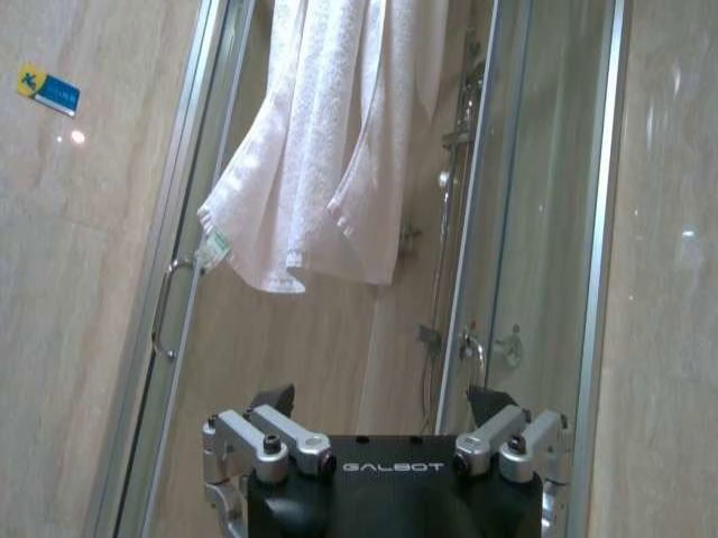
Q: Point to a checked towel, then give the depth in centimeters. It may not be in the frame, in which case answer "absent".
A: absent
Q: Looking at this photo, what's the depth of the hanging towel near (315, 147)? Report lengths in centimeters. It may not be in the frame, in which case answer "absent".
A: ~50.1 centimeters
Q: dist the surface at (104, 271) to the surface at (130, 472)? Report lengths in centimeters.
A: ~48.9 centimeters
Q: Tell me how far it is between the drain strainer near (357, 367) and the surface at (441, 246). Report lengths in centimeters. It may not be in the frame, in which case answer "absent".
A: absent
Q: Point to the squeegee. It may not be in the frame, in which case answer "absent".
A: absent
